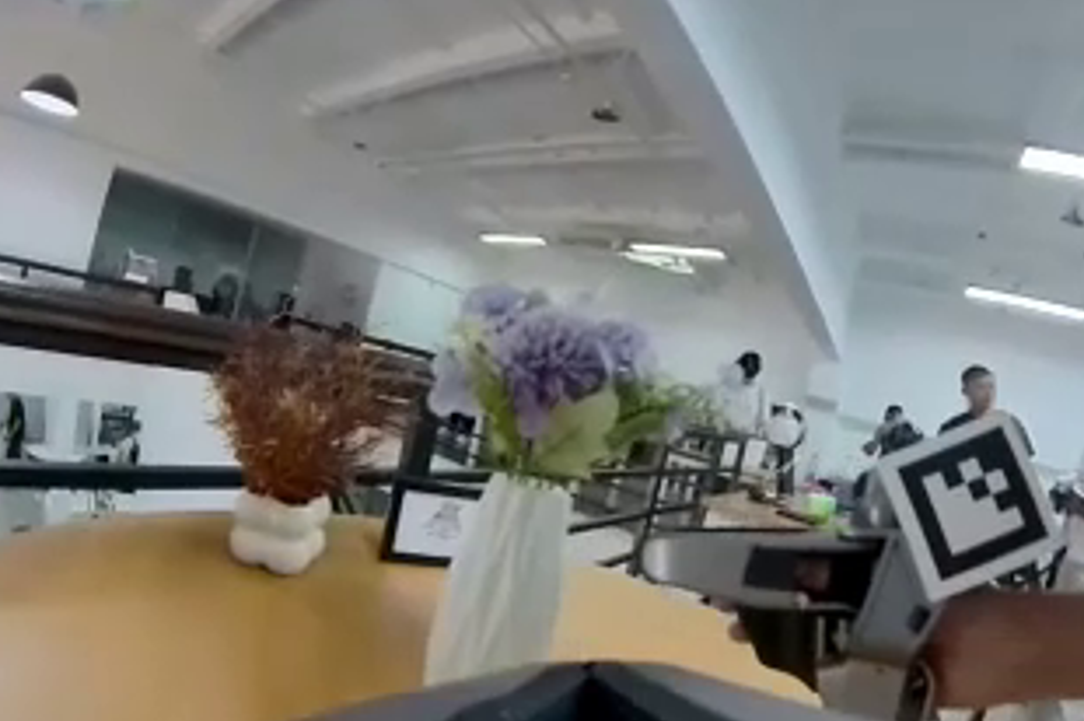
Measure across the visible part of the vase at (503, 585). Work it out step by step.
Real size ≈ 6.4 cm
Edges: (448, 572), (560, 600)
Size in the image = √((560 − 448)² + (600 − 572)²) = 115 px
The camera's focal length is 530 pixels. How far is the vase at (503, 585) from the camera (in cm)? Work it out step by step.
Distance from the camera = focal length × real size ÷ size in the image = 530 × 6.4 ÷ 115 = 29.5 cm
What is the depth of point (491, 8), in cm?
305.7
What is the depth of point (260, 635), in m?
0.390
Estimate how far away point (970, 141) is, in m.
2.849
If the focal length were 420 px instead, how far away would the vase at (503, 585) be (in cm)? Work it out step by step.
Distance from the camera = focal length × real size ÷ size in the image = 420 × 6.4 ÷ 115 = 23.4 cm
